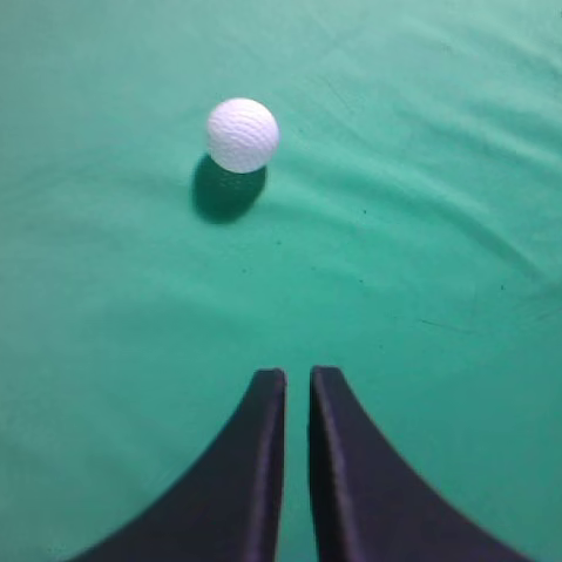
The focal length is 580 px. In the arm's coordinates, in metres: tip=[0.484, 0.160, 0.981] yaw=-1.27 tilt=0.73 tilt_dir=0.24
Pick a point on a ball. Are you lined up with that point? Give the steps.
Ball: at (241, 134)
Going straight down, the gripper lands at: (274, 451)
Error right in the image ≈ -0.022 m
Error up in the image ≈ 0.156 m
Image right, in the arm's axes = (cos(yaw), sin(yaw)) = (cos(-1.27), sin(-1.27)) = (0.296, -0.955)
Image up, in the arm's axes = (-sin(yaw), cos(yaw)) = (0.955, 0.296)
Move = error right × image right + error up × image up = -0.022 × (0.296, -0.955) + 0.156 × (0.955, 0.296) = (0.142, 0.067) m
Goal = tip + move = (0.484, 0.160) + (0.142, 0.067) = (0.626, 0.227) m
Length of the move = √(0.142² + 0.067²) = 0.157 m
Lined up (within 0.02 m)? 0.157 ≥ 0.02, so no
